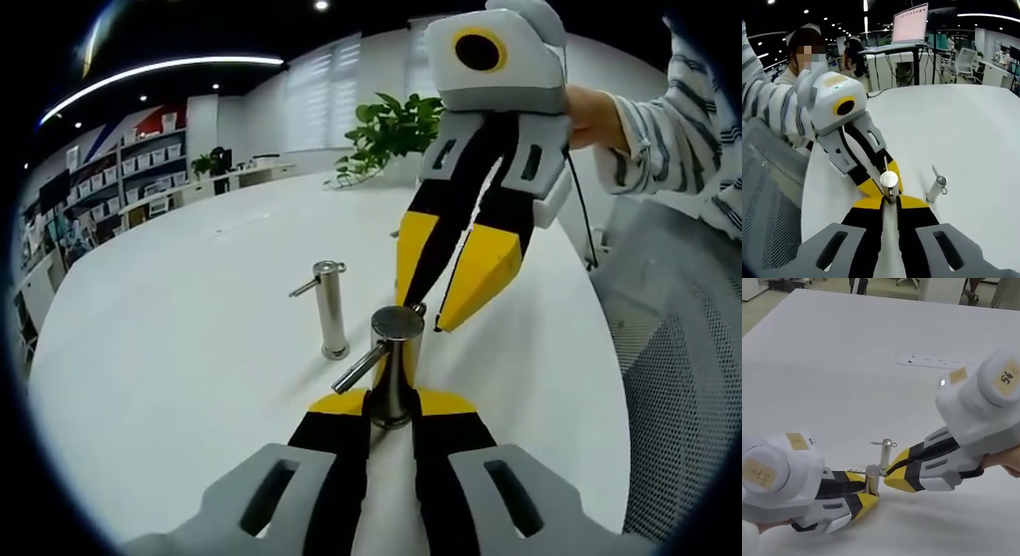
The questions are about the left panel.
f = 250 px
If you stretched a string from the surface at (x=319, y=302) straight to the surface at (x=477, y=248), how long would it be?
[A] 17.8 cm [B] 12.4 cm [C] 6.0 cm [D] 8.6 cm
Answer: D
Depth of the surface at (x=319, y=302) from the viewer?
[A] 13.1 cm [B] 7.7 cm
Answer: A
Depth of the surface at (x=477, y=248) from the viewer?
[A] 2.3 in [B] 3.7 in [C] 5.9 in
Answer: B
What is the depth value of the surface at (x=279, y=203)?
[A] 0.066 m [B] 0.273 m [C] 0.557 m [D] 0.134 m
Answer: C
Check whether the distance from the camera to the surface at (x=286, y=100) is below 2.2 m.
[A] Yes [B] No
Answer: B
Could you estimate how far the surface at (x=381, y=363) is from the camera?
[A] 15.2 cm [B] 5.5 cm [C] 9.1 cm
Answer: C
